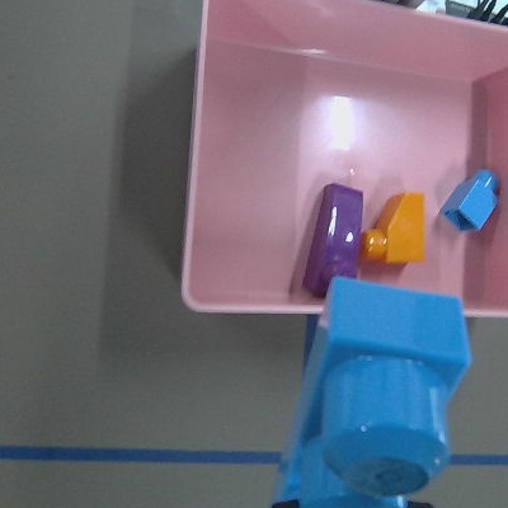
Determine the physical width of the orange block. Reply in plain English. Answer: A grasp on the orange block requires a jaw opening of about 0.046 m.
Let me know the depth of the orange block. Reply in plain English. Answer: From the viewpoint of this photo, the orange block is 0.539 m away.
